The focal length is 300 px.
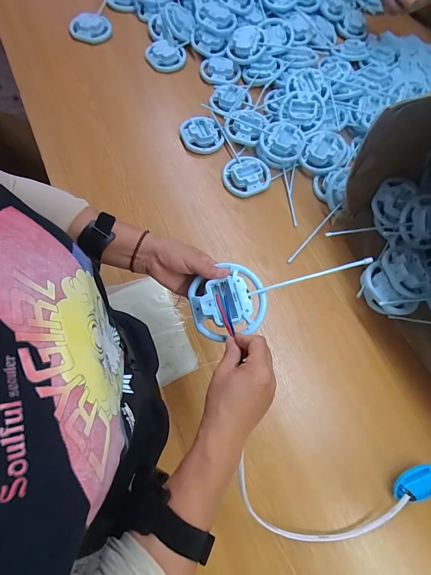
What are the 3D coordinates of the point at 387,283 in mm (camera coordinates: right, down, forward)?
(309, -8, 541)

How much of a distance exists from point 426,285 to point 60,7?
1182 mm

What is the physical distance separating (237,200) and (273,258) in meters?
0.162

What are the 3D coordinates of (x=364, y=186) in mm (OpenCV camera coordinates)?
(312, -210, 630)

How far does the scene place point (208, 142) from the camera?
71.6 centimetres

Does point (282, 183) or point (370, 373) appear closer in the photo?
point (370, 373)

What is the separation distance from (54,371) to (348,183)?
0.619 m

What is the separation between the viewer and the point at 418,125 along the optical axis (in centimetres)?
57.6

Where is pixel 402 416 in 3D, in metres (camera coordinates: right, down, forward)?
(0.320, 0.221, 0.516)

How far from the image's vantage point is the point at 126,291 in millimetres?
561

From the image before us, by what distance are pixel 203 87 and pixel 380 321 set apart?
0.740 meters

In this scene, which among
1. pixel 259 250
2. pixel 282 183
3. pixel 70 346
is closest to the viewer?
pixel 70 346

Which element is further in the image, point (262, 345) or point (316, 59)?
point (316, 59)

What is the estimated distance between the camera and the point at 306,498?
0.465 m

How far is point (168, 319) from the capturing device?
555 millimetres

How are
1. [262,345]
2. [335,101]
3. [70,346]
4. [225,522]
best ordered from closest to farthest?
[70,346], [262,345], [225,522], [335,101]

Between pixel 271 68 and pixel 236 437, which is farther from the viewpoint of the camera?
pixel 271 68

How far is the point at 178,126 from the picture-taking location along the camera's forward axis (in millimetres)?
726

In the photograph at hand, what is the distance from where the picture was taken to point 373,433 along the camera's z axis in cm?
50.9

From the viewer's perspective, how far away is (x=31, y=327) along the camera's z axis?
181 millimetres

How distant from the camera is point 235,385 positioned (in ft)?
0.998

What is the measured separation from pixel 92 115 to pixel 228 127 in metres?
0.326

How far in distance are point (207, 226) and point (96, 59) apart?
60.4cm
